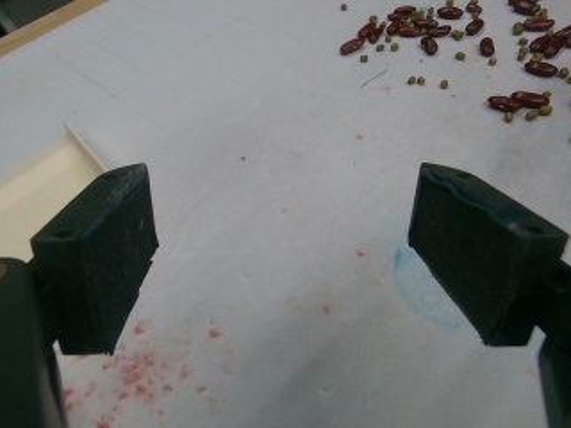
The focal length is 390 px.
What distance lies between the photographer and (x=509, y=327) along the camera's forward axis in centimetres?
8.2

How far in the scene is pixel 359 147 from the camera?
20.4 cm

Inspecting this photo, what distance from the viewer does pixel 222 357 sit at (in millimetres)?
146

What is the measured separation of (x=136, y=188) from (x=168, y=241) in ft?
0.293

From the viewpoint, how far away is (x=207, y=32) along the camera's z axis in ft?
0.980

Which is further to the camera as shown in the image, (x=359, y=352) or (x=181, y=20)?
(x=181, y=20)

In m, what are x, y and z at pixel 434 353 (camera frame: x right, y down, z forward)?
(0.052, 0.050, 0.140)

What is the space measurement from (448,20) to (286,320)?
0.233 m

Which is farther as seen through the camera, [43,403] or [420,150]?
[420,150]

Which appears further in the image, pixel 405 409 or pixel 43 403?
pixel 405 409

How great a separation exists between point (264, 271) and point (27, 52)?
1.032 ft

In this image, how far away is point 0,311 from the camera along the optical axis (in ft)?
0.196

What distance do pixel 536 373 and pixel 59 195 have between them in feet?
0.756

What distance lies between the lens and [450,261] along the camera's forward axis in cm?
9.6

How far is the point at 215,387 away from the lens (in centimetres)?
13.9

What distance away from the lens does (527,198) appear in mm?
174

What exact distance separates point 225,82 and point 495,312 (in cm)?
22.0

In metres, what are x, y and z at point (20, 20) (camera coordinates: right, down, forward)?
(-0.939, -0.687, 1.297)

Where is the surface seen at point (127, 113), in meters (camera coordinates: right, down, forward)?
(-0.105, -0.067, 0.248)

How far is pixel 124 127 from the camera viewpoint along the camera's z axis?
9.44 inches

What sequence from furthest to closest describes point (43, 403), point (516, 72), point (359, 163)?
1. point (516, 72)
2. point (359, 163)
3. point (43, 403)

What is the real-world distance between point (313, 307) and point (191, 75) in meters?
0.190

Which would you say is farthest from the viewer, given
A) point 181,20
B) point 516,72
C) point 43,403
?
point 181,20
